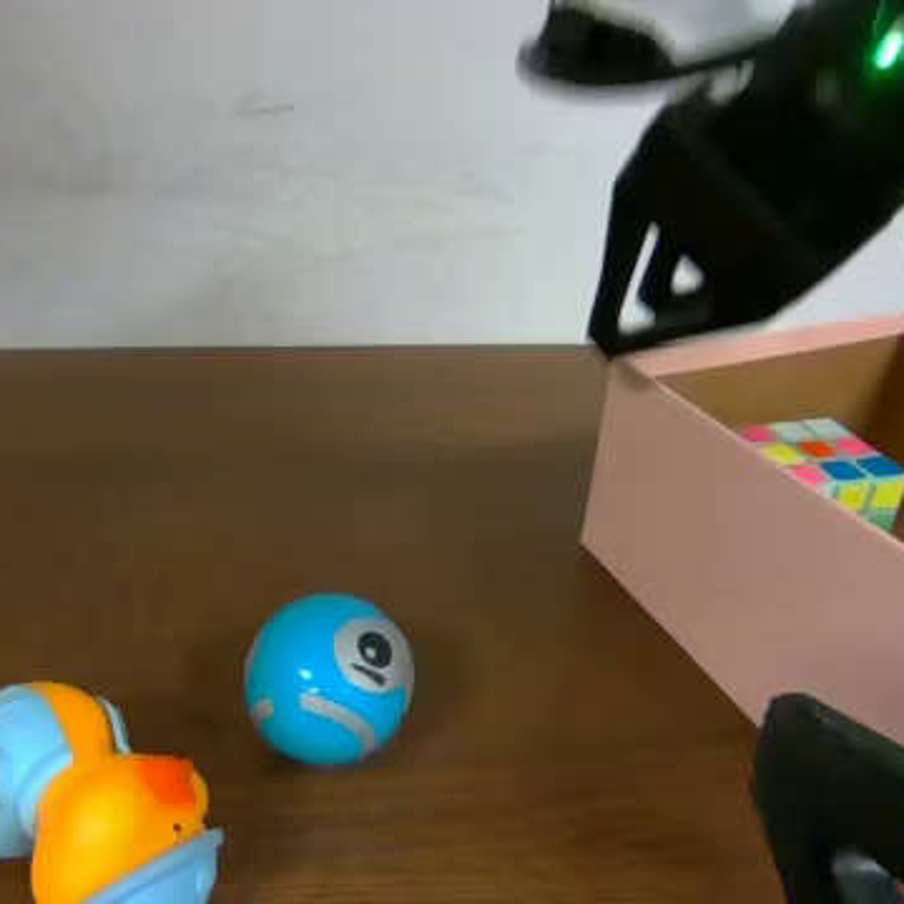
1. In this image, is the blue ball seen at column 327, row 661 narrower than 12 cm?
Yes
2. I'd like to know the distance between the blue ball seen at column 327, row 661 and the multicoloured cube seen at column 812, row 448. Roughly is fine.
Around 26 cm.
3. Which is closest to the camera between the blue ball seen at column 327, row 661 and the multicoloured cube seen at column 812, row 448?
That would be the blue ball.
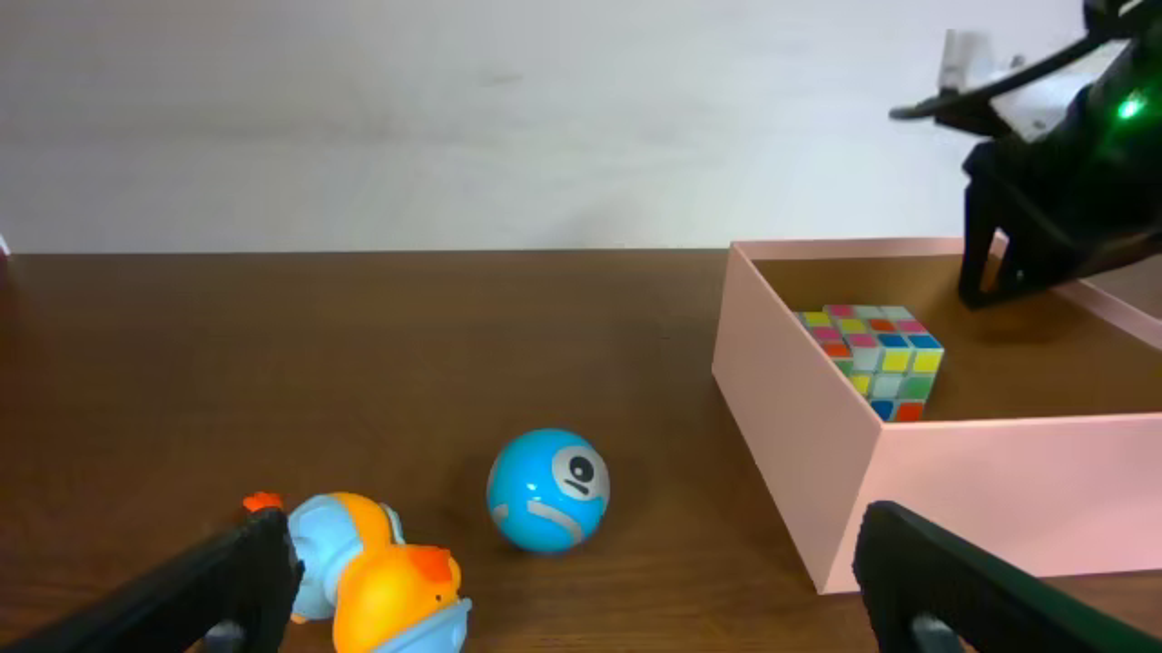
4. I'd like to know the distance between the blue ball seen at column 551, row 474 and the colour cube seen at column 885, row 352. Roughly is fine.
Around 22 cm.
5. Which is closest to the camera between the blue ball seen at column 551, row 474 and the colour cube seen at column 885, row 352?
That would be the blue ball.
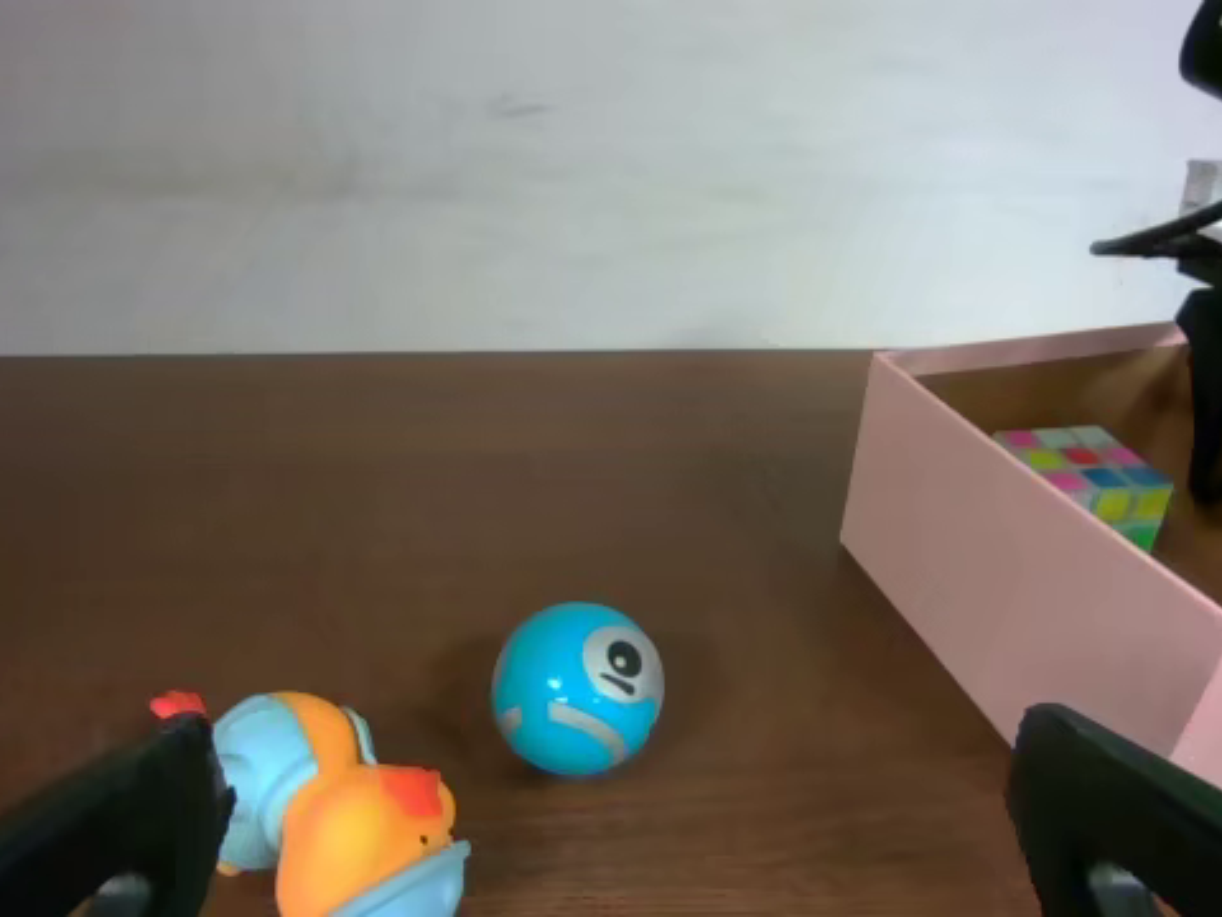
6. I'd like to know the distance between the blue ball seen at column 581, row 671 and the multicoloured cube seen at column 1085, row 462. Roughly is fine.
Around 25 cm.
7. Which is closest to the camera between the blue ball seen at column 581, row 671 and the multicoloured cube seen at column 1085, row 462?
That would be the blue ball.
